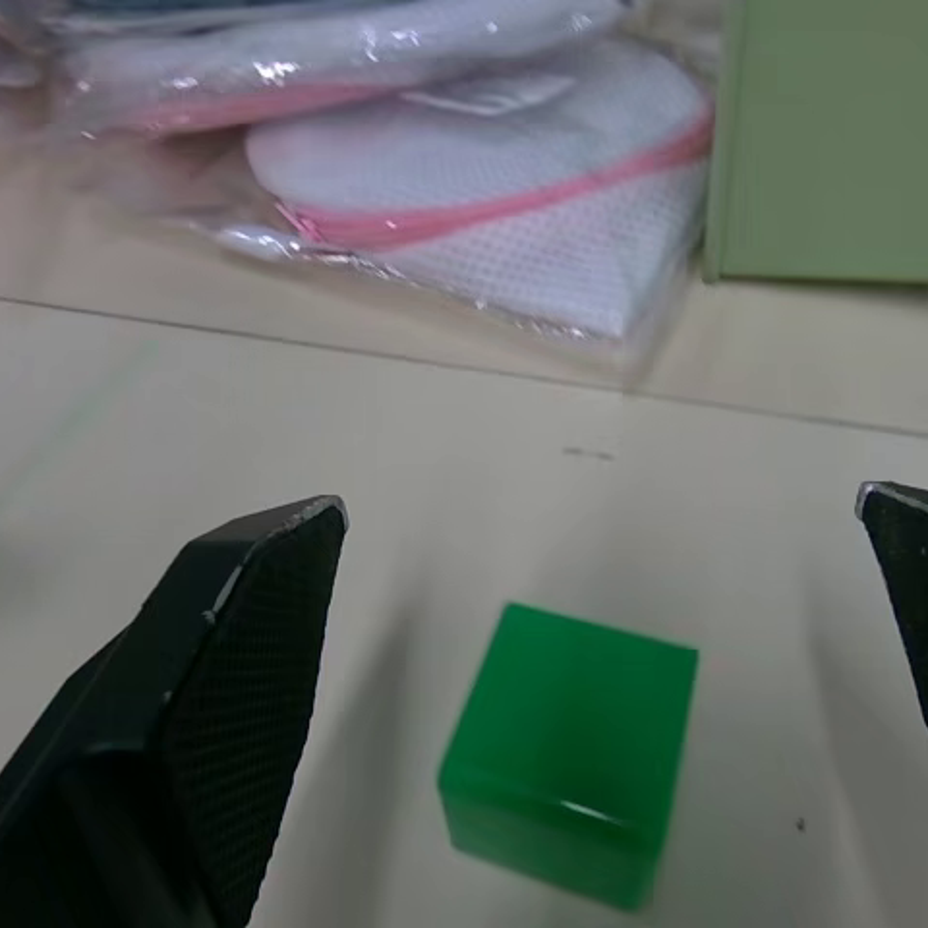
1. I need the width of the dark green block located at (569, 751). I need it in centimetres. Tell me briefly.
Somewhere near 2.8 cm.
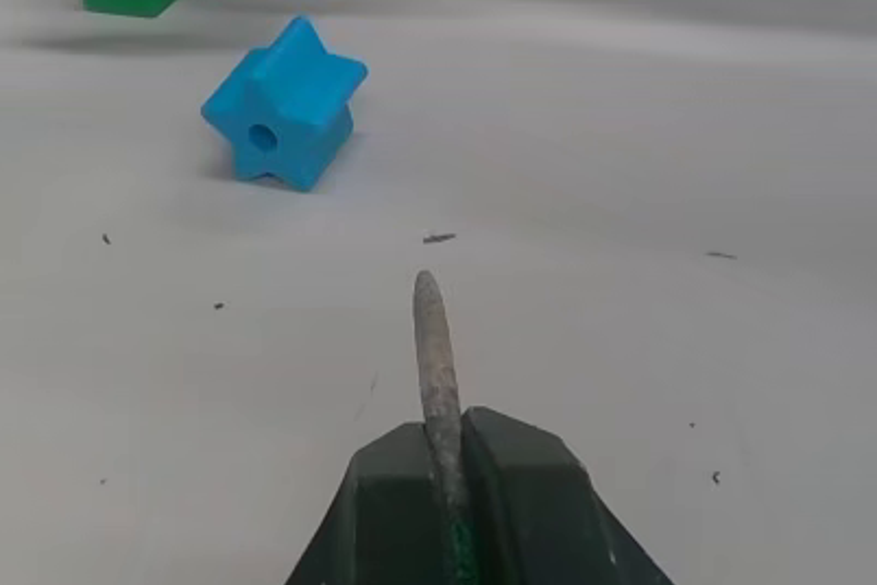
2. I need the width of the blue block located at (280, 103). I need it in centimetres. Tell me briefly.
Somewhere near 3.2 cm.
